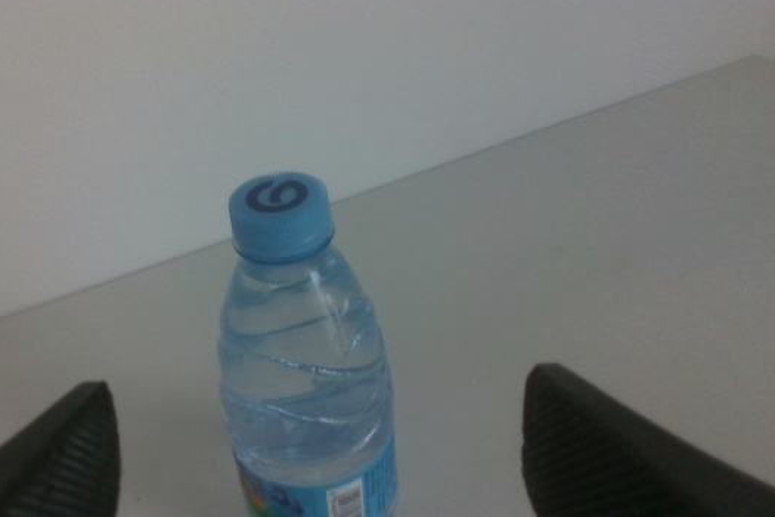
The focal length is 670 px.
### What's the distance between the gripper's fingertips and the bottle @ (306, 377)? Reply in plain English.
roughly 106 millimetres

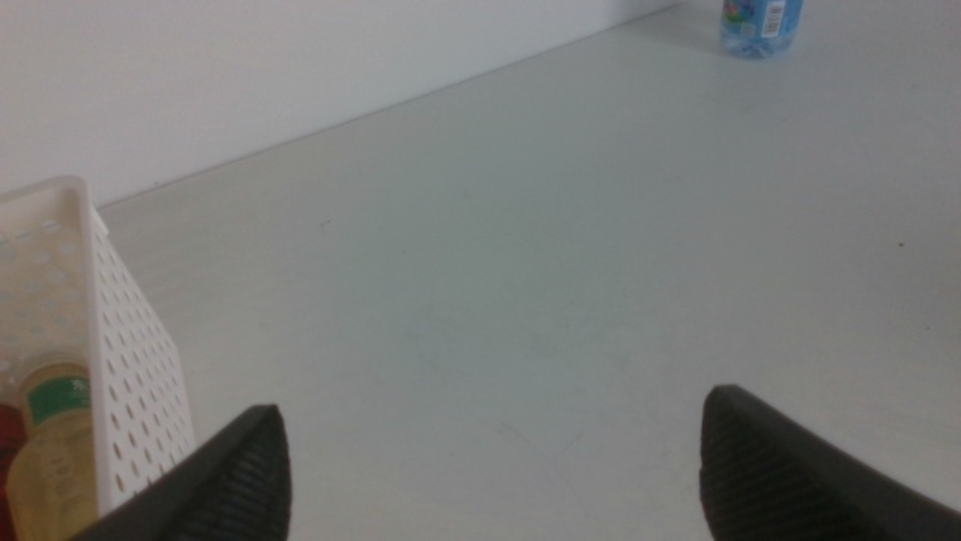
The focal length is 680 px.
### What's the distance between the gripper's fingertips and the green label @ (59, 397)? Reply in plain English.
roughly 367 millimetres

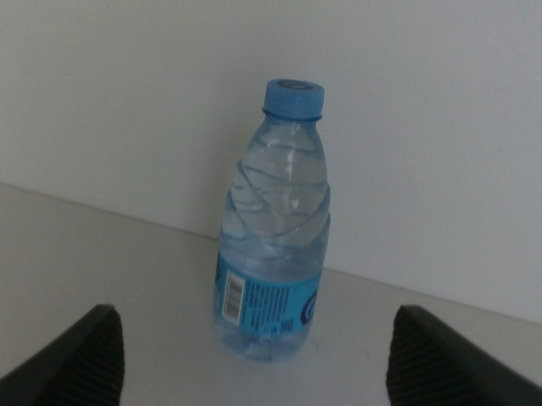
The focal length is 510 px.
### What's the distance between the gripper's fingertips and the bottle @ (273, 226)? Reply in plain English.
roughly 176 millimetres

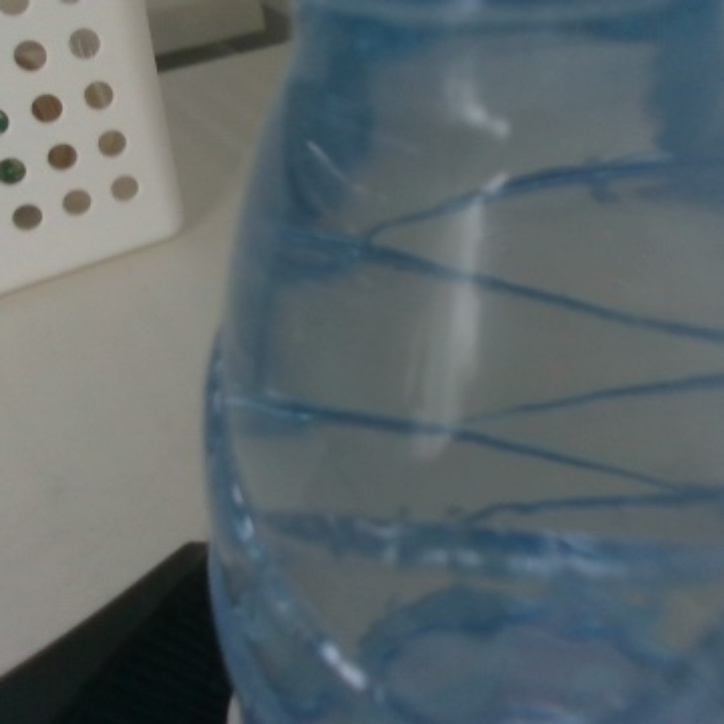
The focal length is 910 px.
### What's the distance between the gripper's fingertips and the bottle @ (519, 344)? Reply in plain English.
roughly 163 millimetres

